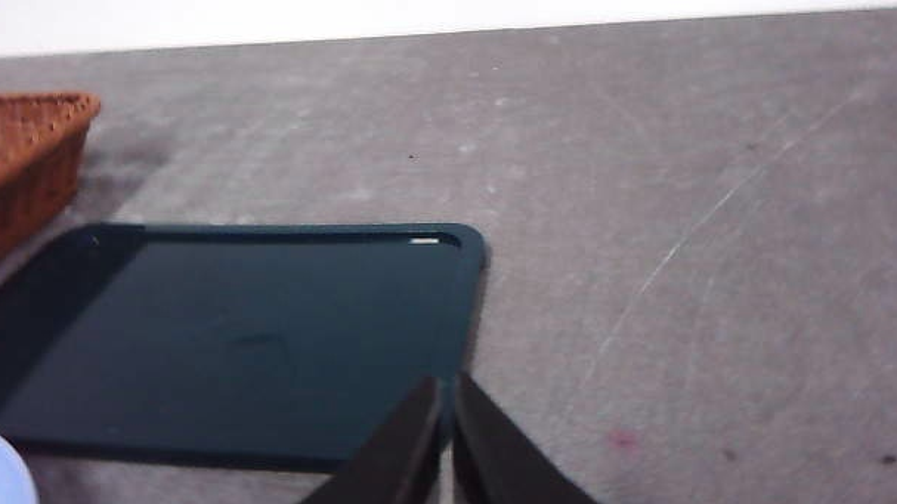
[request] How far is the wicker basket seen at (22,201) displaced sideways from the gripper fingers?
Options: left 26.6 cm | right 26.6 cm
[reply] left 26.6 cm
[request] Advance the TCP 69 cm along its approach direction: would it remain short of the wicker basket?
Options: Yes | No
[reply] No
